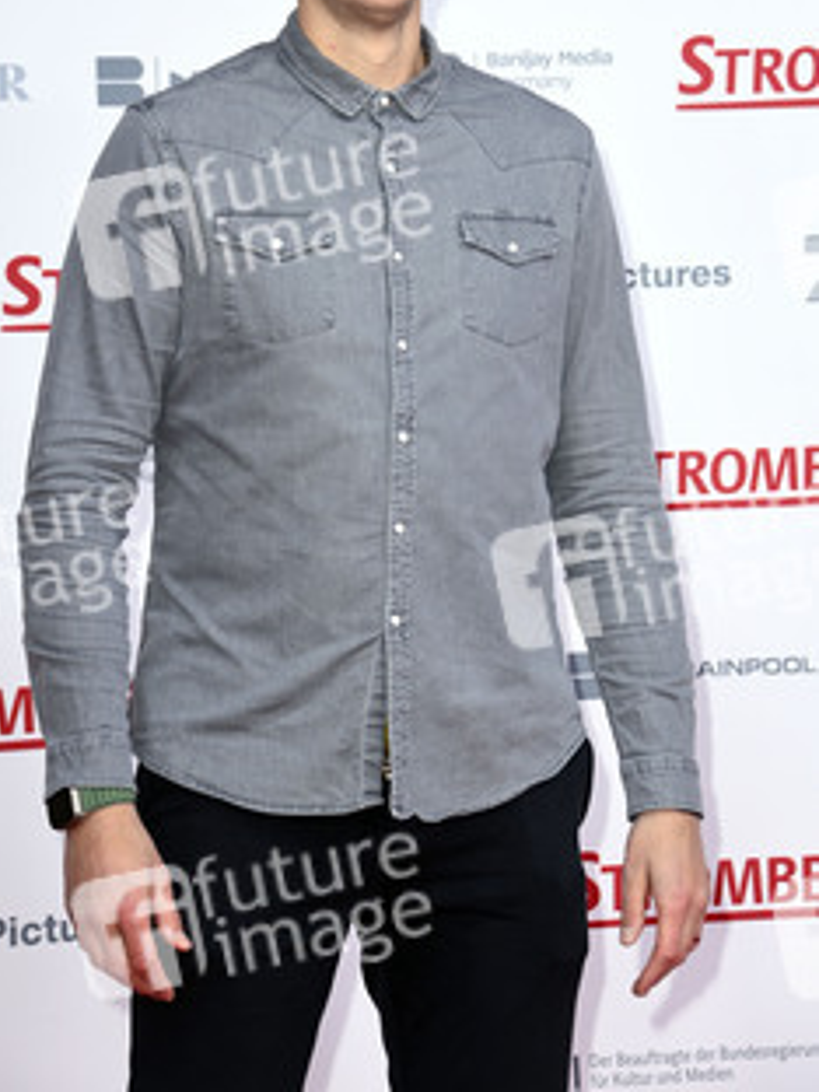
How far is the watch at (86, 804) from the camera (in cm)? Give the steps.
Edge pixels: (50, 825), (133, 788)
Physical span ≈ 8.9 cm
Apparent span = sqrt((133 - 50)^2 + (825 - 788)^2) = 91 px
Focal length ≈ 3580 px
Depth = focal length * physical span / apparent span = 3580 * 8.9 / 91 = 350.1 cm
